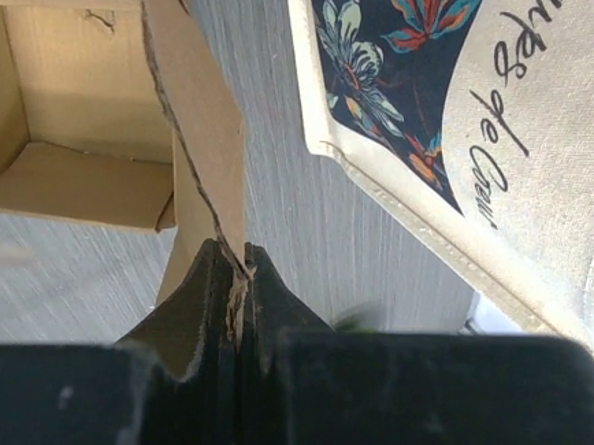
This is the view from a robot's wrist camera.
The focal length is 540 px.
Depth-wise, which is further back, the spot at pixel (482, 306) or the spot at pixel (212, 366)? the spot at pixel (482, 306)
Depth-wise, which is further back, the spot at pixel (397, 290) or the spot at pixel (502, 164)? the spot at pixel (397, 290)
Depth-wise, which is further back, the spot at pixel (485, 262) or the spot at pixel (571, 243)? the spot at pixel (485, 262)
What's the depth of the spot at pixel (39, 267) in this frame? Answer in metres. 0.387 m
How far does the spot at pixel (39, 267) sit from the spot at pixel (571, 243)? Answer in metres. 0.344 m
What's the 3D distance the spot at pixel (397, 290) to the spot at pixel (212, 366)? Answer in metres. 0.622 m
